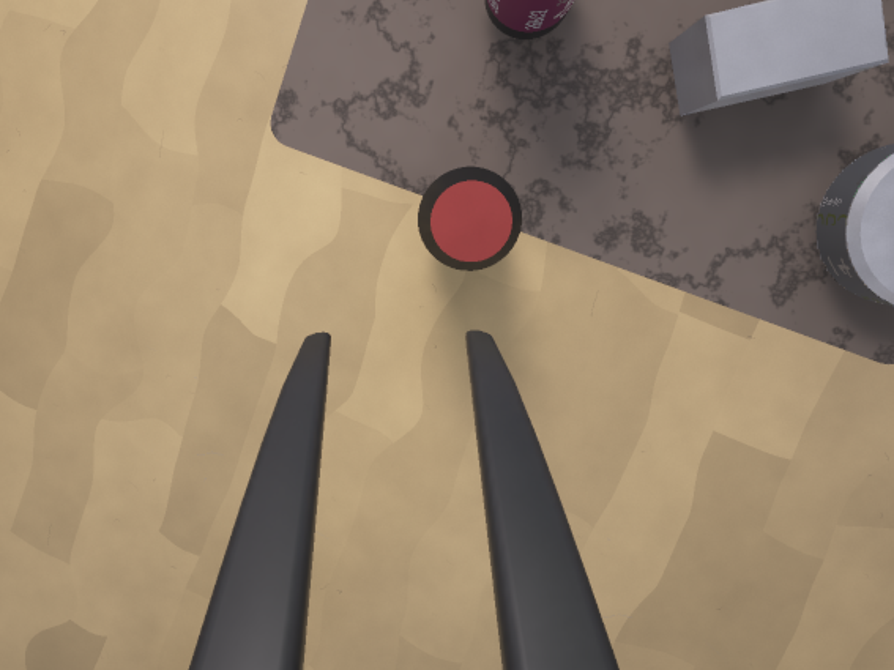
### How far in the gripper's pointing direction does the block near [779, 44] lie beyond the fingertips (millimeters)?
189 millimeters

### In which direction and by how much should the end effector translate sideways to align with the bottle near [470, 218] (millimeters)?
right by 28 millimeters

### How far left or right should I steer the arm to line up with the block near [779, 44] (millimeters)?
right by 173 millimeters

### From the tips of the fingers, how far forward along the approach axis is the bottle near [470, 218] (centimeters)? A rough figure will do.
10 centimeters

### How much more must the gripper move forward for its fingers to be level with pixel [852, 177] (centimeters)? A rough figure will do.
18 centimeters

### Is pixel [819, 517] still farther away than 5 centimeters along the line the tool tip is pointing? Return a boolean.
true

